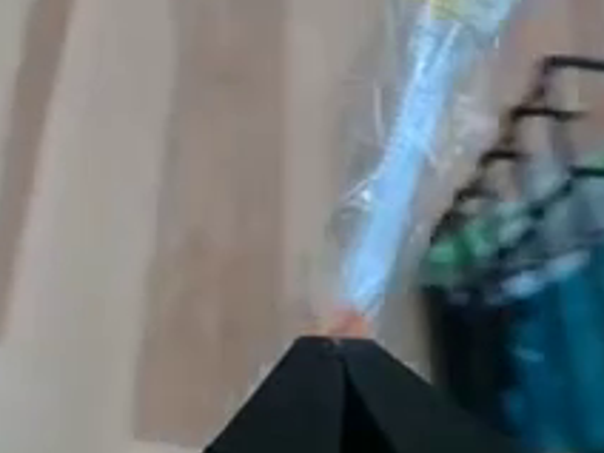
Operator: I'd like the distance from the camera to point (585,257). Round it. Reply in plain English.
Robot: From the viewpoint of this photo, point (585,257) is 27 centimetres away.
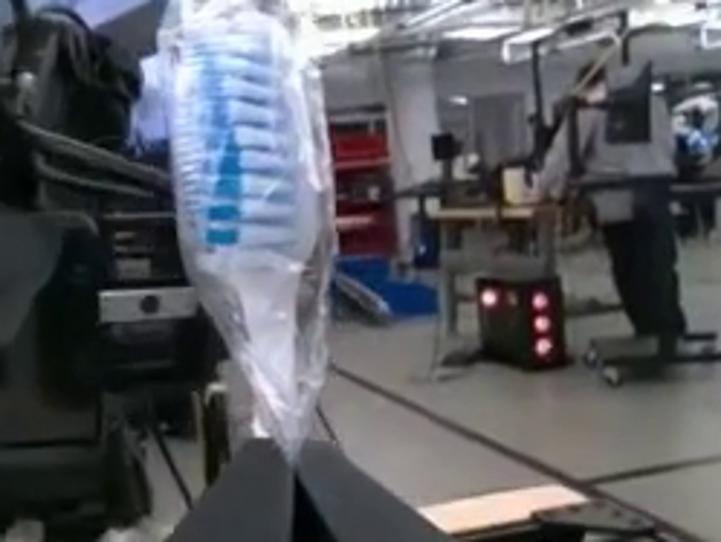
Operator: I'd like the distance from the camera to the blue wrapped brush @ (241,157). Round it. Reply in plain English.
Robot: From the viewpoint of this photo, the blue wrapped brush @ (241,157) is 12 centimetres away.
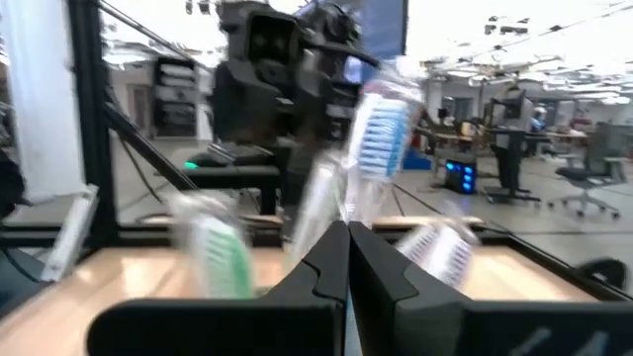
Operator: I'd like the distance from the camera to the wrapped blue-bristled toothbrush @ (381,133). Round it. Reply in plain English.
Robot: From the viewpoint of this photo, the wrapped blue-bristled toothbrush @ (381,133) is 12 centimetres away.
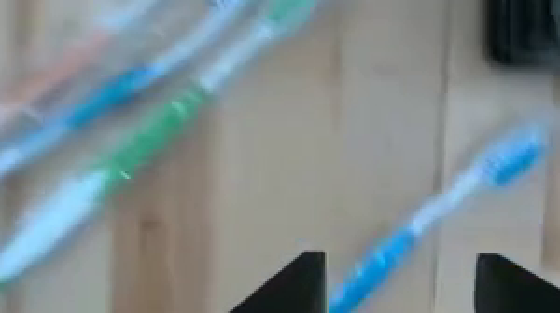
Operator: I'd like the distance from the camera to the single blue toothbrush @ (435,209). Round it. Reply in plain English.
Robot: From the viewpoint of this photo, the single blue toothbrush @ (435,209) is 25 centimetres away.
